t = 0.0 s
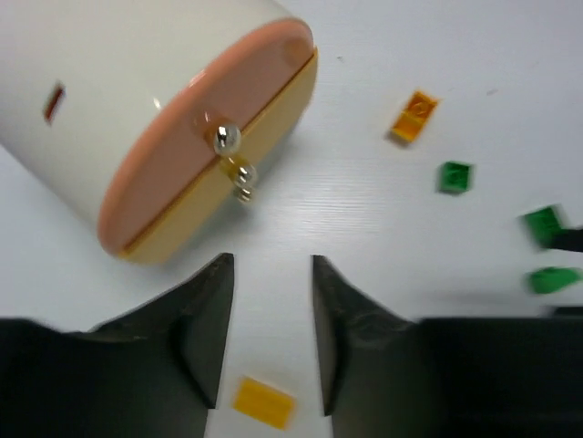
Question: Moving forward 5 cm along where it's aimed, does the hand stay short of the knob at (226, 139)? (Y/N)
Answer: Y

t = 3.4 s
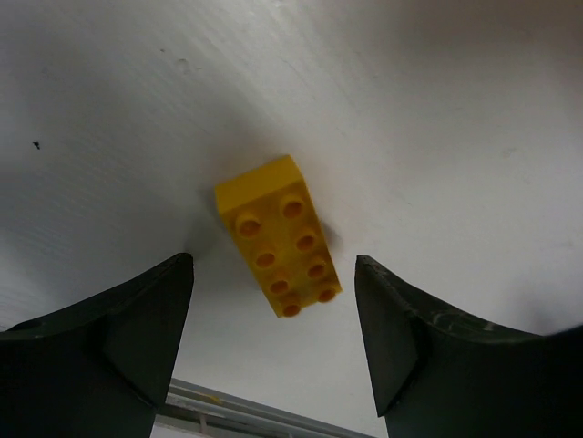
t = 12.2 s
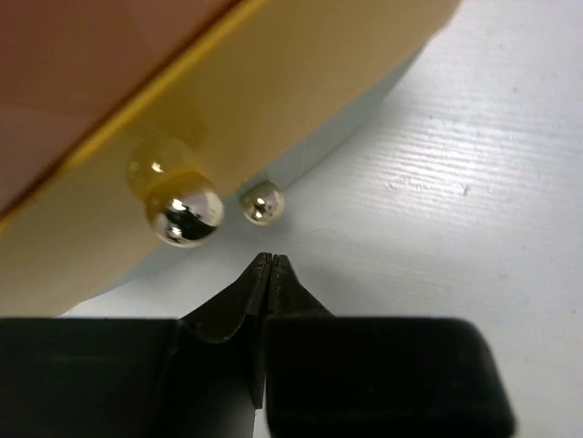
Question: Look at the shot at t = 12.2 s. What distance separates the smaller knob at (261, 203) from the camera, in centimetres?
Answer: The estimated depth of the smaller knob at (261, 203) from the camera is 18.0 cm.

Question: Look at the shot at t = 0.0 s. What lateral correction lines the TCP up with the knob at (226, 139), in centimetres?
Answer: The TCP must translate sideways to align with the knob at (226, 139), by 3.2 cm left.

